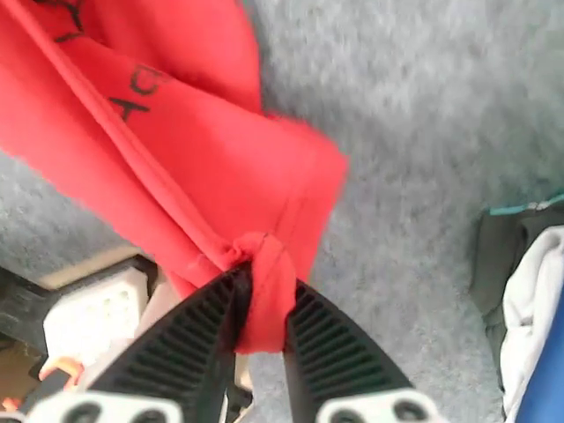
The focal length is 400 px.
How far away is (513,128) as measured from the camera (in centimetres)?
19.6

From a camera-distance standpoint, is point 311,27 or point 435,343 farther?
point 435,343

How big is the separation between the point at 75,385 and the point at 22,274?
0.069 meters

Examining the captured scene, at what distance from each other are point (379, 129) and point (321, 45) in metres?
0.048

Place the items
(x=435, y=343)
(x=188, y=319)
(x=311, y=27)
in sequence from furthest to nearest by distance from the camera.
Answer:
(x=435, y=343) > (x=311, y=27) > (x=188, y=319)

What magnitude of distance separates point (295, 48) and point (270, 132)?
0.044 meters

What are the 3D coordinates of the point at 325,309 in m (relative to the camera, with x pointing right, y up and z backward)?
(0.010, -0.027, -0.110)

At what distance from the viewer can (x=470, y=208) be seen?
0.212m

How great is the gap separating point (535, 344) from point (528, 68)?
0.127 metres

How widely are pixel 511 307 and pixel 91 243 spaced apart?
0.217 meters

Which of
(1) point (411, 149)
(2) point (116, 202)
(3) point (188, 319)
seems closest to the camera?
(3) point (188, 319)

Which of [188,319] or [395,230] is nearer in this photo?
[188,319]

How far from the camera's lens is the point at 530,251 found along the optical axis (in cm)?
17.8

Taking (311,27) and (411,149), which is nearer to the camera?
(311,27)

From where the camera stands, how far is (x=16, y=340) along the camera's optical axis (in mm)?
228

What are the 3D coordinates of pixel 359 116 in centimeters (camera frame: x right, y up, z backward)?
(3.3, 4.6, -19.2)

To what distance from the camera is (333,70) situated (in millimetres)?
184

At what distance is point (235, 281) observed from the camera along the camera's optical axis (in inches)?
4.76

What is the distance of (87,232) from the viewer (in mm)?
214

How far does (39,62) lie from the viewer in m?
0.140

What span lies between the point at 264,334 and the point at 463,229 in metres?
0.145

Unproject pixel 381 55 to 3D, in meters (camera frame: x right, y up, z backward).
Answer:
(0.041, 0.071, -0.182)

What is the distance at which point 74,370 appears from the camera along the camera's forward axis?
223mm
